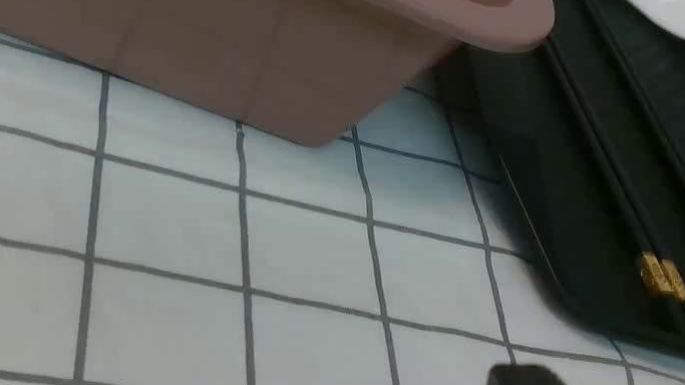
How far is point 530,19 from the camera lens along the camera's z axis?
267 mm

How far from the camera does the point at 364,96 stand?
0.292 m

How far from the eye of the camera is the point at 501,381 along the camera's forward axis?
0.361 feet

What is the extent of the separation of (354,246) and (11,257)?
11.5cm

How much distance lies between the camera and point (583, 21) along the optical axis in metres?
0.488

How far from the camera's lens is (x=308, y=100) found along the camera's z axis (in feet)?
0.976

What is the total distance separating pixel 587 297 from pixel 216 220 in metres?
0.141

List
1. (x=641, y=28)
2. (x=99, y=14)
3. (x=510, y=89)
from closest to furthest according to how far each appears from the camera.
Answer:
(x=99, y=14) < (x=510, y=89) < (x=641, y=28)

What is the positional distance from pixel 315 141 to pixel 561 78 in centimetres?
16.4

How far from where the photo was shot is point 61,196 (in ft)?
0.848

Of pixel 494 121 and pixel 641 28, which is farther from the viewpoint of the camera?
pixel 641 28

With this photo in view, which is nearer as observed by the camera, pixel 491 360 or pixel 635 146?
pixel 491 360

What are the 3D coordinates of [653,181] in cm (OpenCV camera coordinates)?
(13.7, -0.5, 41.5)

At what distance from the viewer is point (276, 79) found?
0.290 m

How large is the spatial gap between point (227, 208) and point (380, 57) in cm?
6.7

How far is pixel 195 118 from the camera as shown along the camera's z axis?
0.306 meters

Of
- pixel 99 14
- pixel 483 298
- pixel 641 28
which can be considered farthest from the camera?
pixel 641 28

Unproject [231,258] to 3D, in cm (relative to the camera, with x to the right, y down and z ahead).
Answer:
(-3.4, 2.0, 27.5)

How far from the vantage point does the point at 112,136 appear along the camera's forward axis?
283 millimetres

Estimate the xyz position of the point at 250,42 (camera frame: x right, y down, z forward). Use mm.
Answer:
(-28, -46, 274)

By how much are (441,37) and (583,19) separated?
9.89 inches

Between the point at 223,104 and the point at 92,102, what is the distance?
0.043 m

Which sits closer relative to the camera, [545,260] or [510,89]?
[545,260]
